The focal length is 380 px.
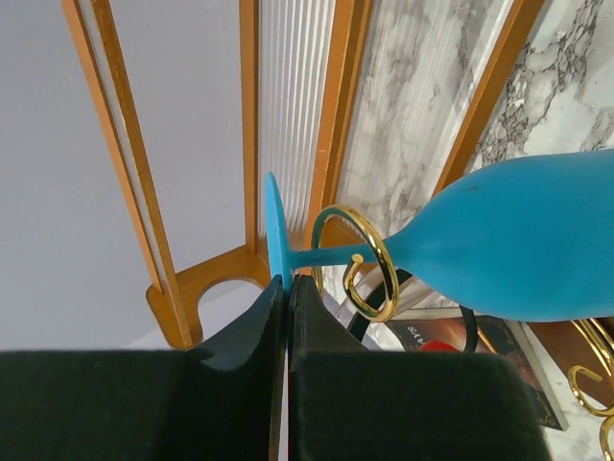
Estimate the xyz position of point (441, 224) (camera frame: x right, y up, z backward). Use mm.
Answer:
(52, 5, -150)

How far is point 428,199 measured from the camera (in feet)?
1.447

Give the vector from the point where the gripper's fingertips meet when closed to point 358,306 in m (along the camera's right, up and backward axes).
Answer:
(0.026, -0.010, 0.001)

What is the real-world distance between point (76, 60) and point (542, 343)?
22.72 inches

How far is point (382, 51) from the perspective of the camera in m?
0.413

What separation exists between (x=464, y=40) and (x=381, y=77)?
11.0 cm

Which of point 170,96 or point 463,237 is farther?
point 170,96

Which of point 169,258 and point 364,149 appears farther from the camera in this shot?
point 364,149

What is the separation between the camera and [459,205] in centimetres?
15.3

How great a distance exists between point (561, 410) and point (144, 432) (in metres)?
0.493

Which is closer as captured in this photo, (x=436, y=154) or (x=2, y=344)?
(x=436, y=154)

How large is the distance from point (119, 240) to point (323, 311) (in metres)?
0.554

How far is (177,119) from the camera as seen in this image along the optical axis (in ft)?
1.685

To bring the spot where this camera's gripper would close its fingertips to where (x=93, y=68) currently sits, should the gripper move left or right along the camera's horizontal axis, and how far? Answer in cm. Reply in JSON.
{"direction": "left", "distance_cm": 15.1}

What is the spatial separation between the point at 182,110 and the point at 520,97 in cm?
40.6

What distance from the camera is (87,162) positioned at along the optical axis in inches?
18.83

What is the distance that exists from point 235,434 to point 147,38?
1.625 ft

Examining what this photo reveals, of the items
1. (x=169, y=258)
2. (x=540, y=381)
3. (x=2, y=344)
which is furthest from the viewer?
(x=2, y=344)

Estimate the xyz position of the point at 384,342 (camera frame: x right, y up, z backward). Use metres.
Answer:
(0.126, -0.182, -0.641)

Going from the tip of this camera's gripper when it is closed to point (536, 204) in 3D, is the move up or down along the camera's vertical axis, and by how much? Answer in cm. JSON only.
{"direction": "up", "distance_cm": 3.0}

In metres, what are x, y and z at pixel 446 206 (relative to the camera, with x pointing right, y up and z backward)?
(0.056, 0.012, -0.155)

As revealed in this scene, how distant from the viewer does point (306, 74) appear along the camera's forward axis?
0.978 feet

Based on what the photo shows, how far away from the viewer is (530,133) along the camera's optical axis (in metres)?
0.320

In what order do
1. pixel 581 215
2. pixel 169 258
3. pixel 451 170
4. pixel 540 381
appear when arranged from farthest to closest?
1. pixel 540 381
2. pixel 451 170
3. pixel 169 258
4. pixel 581 215

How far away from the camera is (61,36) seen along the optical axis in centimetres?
39.0

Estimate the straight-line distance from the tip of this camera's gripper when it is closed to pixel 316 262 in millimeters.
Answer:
13

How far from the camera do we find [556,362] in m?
0.372
